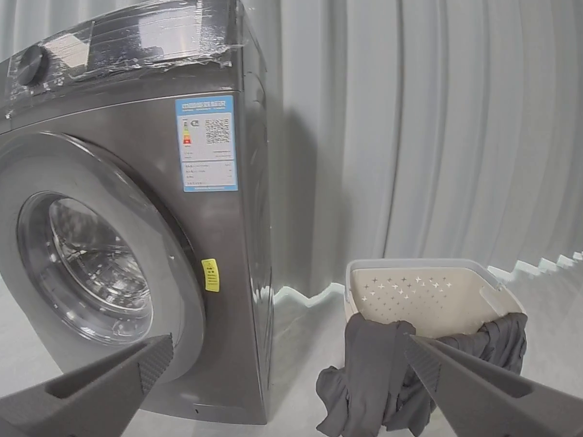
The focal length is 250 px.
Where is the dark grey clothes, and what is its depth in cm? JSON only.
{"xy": [375, 388], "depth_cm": 38.3}
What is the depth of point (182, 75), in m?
0.248
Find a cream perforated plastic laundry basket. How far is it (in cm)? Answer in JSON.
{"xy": [423, 292], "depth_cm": 62.4}
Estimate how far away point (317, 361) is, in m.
0.707
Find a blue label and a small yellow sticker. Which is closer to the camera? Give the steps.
Blue label: pixel (206, 141), depth ≈ 27.6 cm
Small yellow sticker: pixel (209, 274), depth ≈ 33.9 cm
Comparison: 27.6 < 33.9
Closer: blue label
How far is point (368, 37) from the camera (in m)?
0.706
